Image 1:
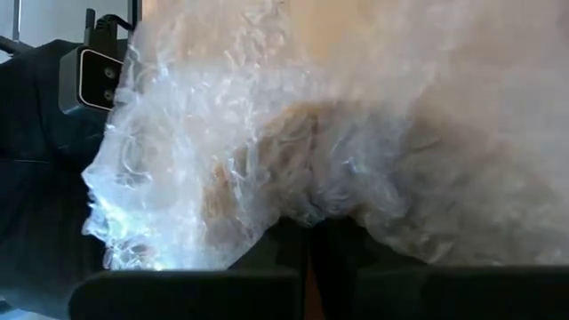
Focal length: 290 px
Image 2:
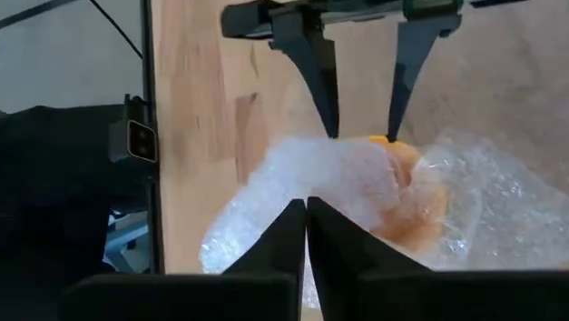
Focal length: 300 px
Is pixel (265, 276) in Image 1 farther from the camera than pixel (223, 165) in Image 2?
nope
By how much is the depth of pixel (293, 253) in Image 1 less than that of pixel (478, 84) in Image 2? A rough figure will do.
23 centimeters
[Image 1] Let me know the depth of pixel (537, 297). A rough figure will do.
4 centimeters
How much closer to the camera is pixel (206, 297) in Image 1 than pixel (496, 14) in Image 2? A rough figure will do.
27 centimeters
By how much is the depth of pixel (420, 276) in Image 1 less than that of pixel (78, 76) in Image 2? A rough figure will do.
132 centimeters
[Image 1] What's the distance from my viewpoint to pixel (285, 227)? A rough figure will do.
8 centimeters
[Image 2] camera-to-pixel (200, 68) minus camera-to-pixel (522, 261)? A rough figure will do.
13 centimeters
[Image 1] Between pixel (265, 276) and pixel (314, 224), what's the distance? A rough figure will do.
5 centimeters
